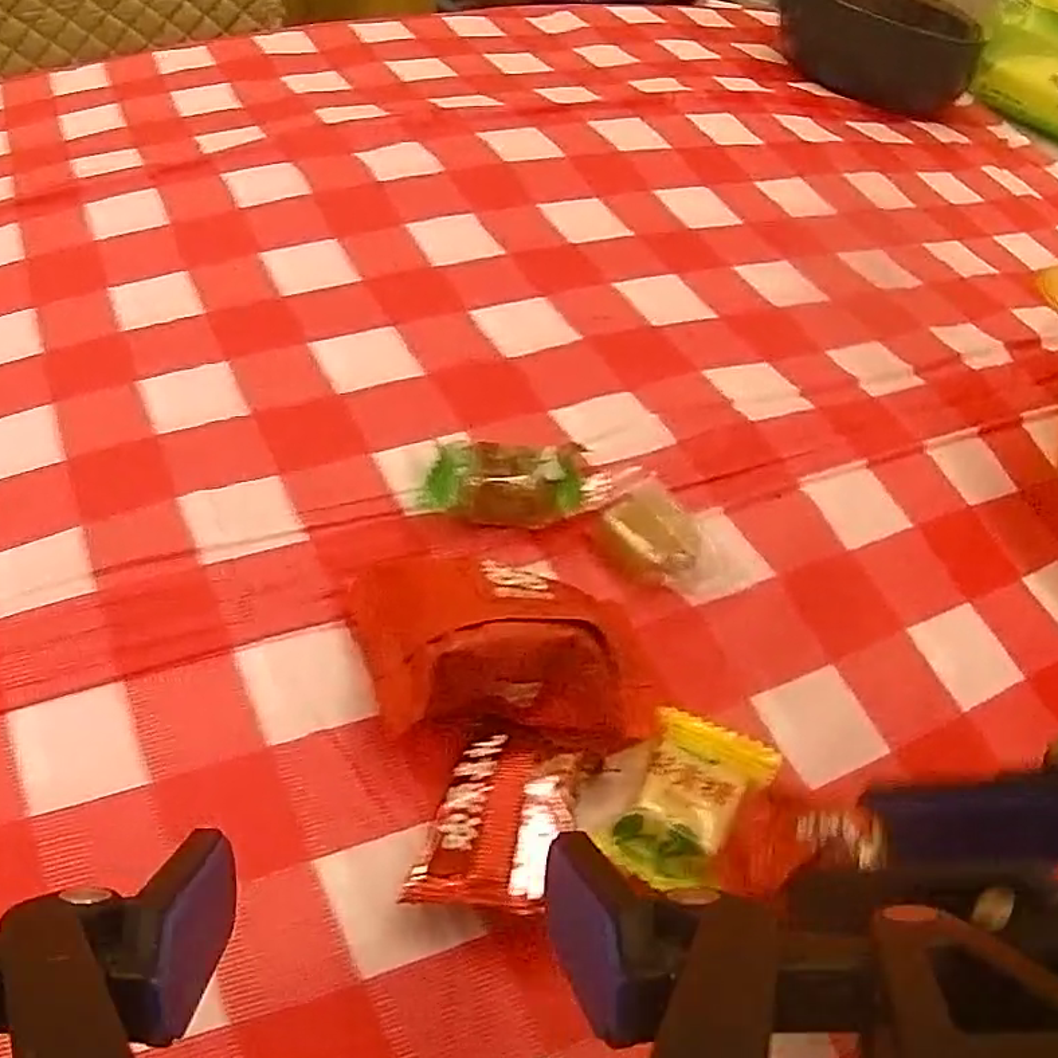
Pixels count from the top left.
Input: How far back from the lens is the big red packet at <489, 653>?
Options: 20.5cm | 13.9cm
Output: 20.5cm
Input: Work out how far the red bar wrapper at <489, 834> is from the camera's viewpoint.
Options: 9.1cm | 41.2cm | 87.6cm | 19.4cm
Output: 19.4cm
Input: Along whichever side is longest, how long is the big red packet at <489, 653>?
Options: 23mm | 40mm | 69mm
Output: 69mm
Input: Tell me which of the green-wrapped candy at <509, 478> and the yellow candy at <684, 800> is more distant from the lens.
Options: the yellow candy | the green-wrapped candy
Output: the green-wrapped candy
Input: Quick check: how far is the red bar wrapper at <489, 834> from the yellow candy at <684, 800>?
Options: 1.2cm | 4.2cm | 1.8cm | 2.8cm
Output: 4.2cm
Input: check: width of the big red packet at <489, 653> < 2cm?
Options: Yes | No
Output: No
